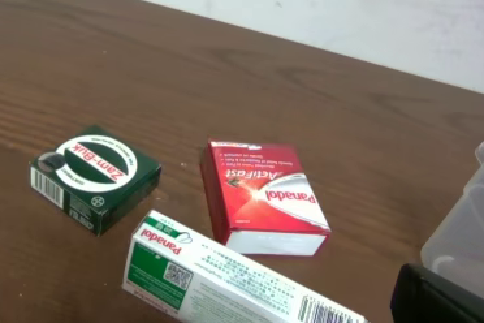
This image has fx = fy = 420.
Looking at a transparency of this image from the side where it reads correctly, is the green square box near (x=94, y=176) to the right or left?

left

If an object sitting exactly at the photo's centre swapped places with the green square box near (x=94, y=176), which way would that object move, right or left?

left

